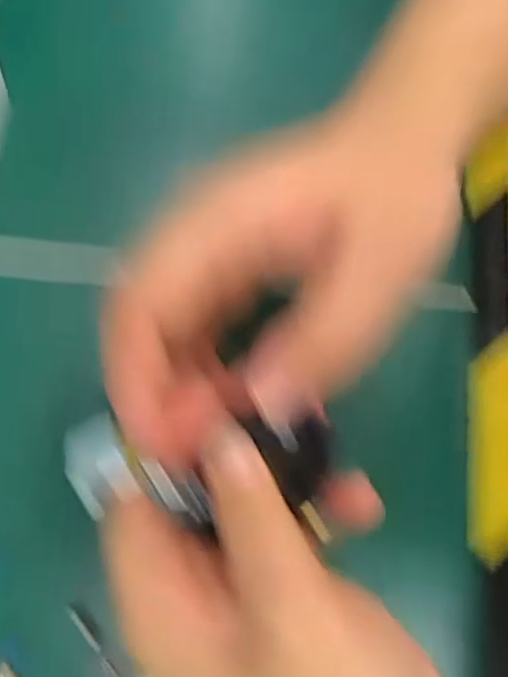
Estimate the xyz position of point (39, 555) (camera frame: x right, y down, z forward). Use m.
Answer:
(-0.086, 0.089, 0.220)

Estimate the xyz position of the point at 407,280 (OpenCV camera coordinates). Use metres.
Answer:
(0.039, -0.014, 0.170)

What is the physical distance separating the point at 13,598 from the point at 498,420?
209 millimetres

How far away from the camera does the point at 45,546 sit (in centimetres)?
22.4

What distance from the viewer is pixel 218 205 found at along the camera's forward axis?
0.16 metres

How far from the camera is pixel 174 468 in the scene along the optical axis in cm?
16.3

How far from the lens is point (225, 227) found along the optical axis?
0.16 m

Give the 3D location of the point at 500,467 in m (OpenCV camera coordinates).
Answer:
(0.096, 0.054, 0.260)

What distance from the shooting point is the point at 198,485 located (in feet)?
0.53

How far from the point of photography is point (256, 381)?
0.542 feet

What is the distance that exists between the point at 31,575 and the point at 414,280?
0.17 metres

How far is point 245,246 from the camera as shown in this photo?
16.5cm

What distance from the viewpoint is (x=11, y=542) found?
8.55 inches

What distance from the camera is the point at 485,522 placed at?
0.833 feet
